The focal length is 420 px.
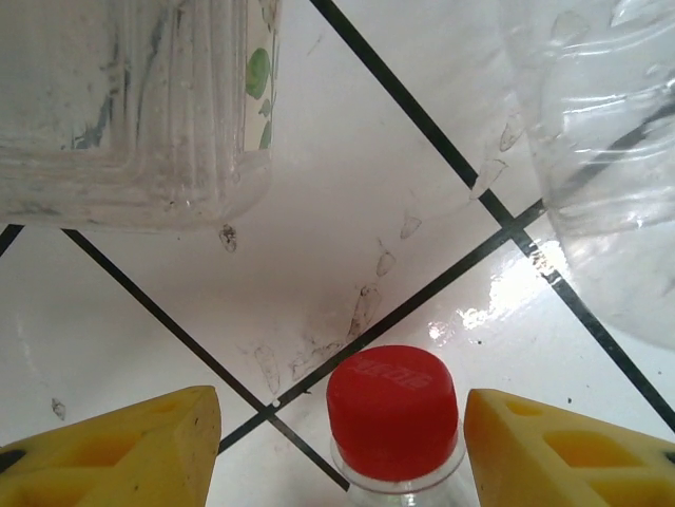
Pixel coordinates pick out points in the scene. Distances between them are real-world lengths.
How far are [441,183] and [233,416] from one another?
10.5cm

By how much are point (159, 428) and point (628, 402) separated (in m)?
0.13

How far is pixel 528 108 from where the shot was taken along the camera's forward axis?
0.10 metres

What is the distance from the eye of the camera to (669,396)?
0.12m

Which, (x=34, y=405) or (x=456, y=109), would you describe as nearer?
(x=456, y=109)

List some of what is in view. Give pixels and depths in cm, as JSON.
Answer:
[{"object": "red-capped bottle", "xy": [392, 407], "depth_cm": 8.6}]

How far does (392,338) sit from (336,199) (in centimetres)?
4.6

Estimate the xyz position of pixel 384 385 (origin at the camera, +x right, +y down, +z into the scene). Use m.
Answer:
(0.011, 0.028, 0.091)

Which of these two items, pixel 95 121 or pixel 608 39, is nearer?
pixel 608 39

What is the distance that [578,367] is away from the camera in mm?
125

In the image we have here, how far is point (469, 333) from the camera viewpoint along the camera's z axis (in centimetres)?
12.5

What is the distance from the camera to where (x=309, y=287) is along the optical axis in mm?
126

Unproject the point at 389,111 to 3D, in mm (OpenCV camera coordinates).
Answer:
(14, -37, 107)

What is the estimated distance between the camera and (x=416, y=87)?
0.10 m

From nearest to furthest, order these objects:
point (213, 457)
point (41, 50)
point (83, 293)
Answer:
1. point (213, 457)
2. point (41, 50)
3. point (83, 293)

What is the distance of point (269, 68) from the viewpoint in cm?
10.7

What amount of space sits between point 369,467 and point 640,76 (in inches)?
4.31

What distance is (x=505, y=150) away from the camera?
0.11 metres
